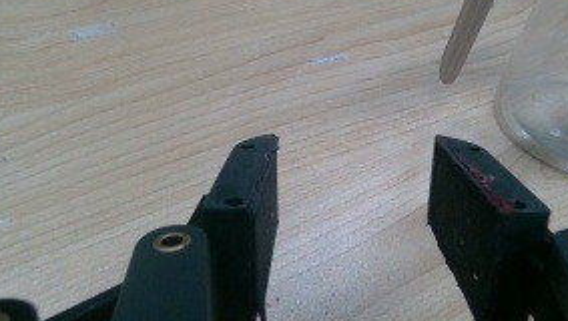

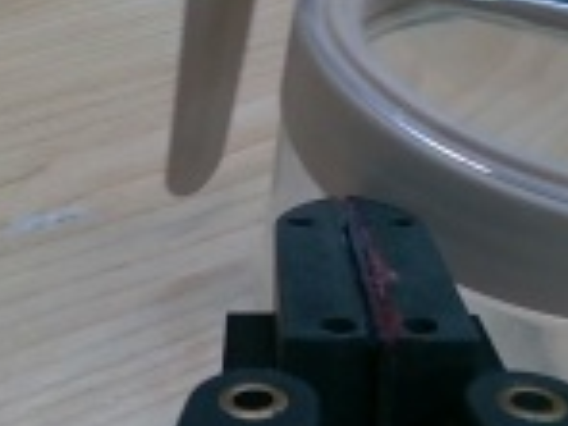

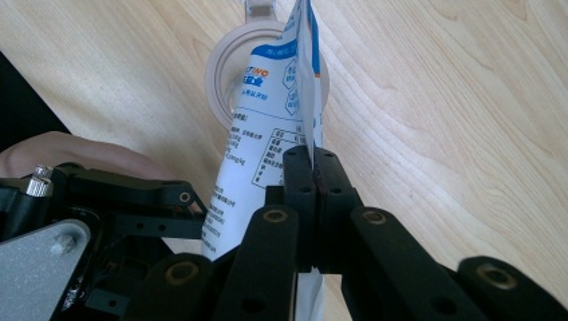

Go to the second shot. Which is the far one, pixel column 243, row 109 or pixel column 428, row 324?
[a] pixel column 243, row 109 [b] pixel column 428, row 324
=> a
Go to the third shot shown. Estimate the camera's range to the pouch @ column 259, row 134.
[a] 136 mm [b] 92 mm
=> a
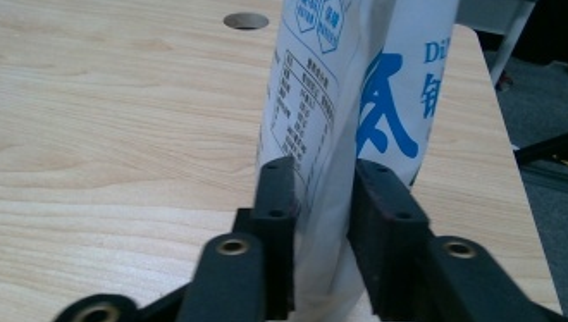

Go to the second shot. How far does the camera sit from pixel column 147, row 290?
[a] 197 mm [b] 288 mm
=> a
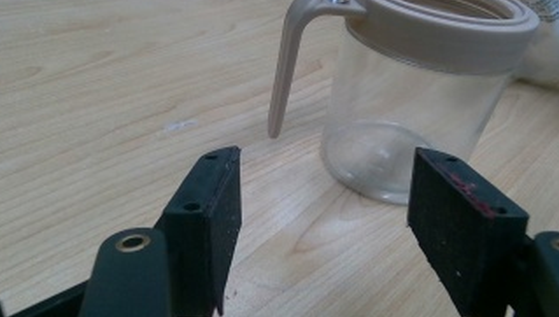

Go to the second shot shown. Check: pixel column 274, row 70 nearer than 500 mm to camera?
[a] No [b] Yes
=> b
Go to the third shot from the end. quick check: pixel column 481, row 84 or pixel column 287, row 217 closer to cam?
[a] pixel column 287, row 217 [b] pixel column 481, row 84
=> a
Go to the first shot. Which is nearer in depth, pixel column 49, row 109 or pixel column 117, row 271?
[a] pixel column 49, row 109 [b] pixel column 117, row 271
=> b
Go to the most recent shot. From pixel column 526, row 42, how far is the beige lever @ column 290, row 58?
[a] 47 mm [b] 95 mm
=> b
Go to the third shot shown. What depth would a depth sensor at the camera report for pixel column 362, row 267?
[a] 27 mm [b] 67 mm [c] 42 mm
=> b
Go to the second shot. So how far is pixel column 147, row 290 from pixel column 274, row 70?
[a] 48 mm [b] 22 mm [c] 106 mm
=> c
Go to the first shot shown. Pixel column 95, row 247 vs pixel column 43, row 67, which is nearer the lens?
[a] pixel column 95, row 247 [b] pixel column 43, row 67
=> a
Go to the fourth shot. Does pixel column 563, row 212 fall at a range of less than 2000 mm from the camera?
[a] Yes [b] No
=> a
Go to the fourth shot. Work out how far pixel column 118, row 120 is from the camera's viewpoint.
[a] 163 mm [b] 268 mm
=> b
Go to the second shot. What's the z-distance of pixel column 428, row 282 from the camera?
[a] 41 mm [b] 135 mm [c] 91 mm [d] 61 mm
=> c
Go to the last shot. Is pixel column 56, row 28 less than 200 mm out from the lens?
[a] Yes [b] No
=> b
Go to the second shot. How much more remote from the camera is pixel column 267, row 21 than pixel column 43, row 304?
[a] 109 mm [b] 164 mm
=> a
